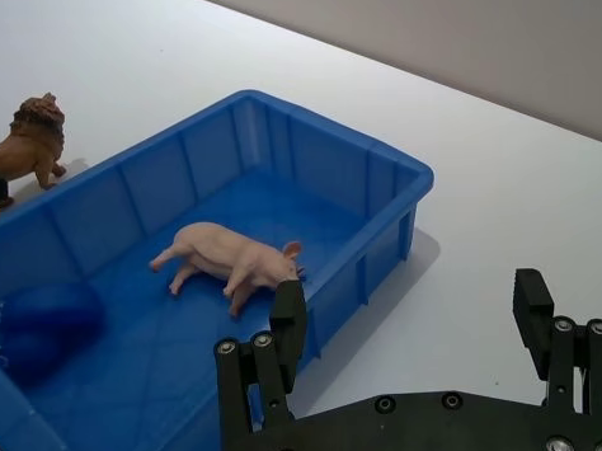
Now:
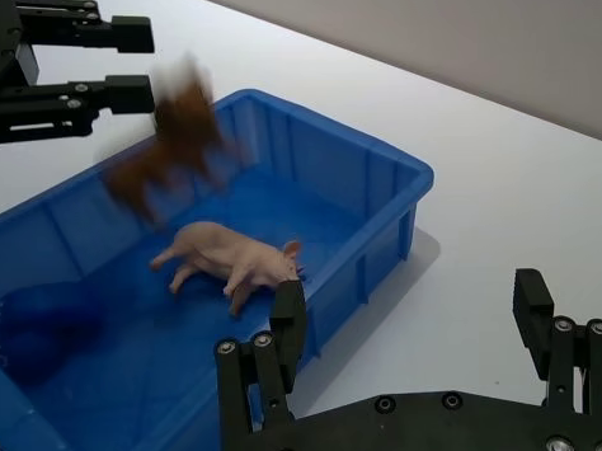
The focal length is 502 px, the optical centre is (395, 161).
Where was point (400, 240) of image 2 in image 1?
[400, 241]
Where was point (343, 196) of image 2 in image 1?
[343, 196]
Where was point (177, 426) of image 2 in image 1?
[178, 426]
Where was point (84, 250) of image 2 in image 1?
[84, 251]
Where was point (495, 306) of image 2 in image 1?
[495, 307]
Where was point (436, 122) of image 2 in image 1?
[435, 123]
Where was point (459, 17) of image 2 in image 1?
[458, 17]
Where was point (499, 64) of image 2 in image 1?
[499, 64]
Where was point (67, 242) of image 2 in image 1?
[68, 242]
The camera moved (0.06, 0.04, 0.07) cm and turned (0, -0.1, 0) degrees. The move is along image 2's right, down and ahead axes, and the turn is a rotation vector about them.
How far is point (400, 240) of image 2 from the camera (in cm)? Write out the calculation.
In image 1: (400, 241)
Lens distortion: small
Without the rotation = (400, 241) rotated by (0, 0.1, 0) degrees = (401, 241)
Shift in x = 401 - 400 = 1 px, too small to triangulate
Depth ≈ 33.8 cm
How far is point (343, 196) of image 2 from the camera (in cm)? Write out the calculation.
In image 1: (343, 196)
Lens distortion: small
Without the rotation = (343, 196) rotated by (0, 0.1, 0) degrees = (344, 196)
Shift in x = 344 - 343 = 1 px, too small to triangulate
Depth ≈ 38.1 cm
